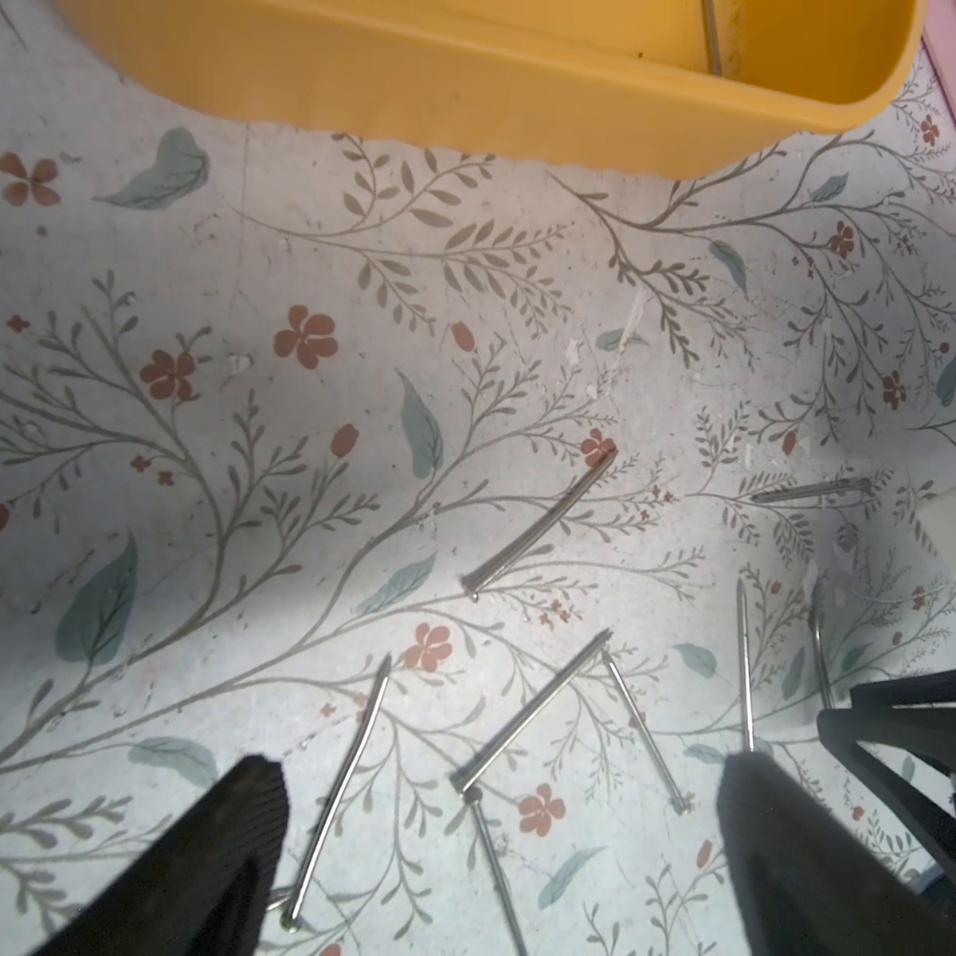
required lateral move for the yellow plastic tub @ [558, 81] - right
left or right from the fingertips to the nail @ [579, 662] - right
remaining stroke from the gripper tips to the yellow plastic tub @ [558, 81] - 8.6 cm
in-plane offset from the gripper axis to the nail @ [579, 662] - 2.9 cm to the right, 5.3 cm down
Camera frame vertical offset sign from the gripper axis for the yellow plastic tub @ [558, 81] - up
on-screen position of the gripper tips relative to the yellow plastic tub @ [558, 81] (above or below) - below
